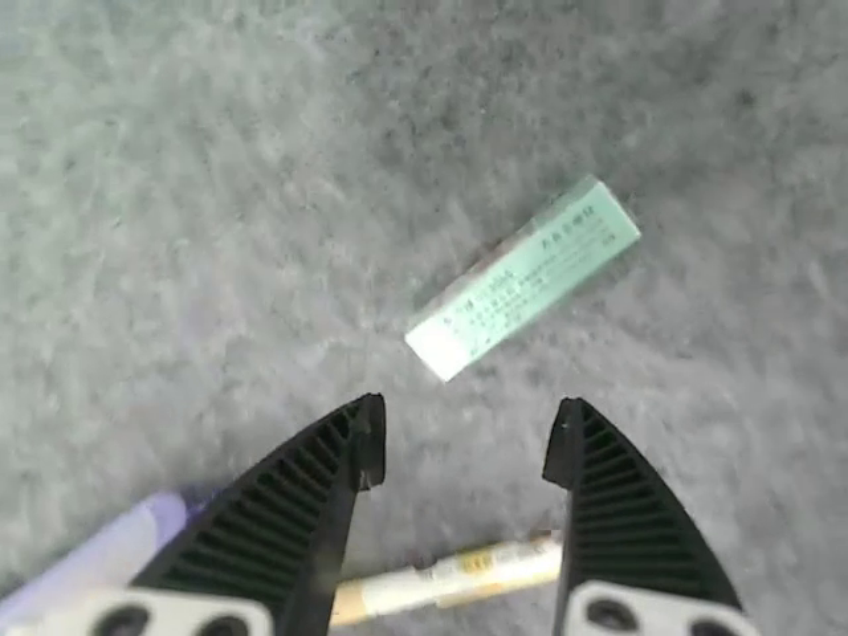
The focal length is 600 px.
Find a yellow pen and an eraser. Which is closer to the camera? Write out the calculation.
Yellow pen: pixel (444, 578), depth: about 17.5 cm
Eraser: pixel (524, 278), depth: about 14.3 cm
Comparison: 14.3 < 17.5
Answer: eraser
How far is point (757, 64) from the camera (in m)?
0.14
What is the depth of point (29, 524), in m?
0.20
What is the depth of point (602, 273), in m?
0.15
